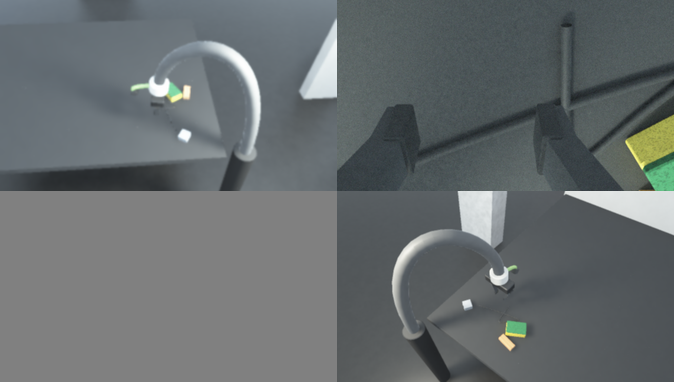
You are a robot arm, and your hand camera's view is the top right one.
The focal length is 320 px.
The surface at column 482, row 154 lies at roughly 212 mm from the camera.
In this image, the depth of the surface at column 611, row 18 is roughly 168 mm.
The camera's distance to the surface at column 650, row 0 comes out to 165 mm.
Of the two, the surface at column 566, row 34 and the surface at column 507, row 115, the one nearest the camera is the surface at column 566, row 34.
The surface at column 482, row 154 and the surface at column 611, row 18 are 114 mm apart.
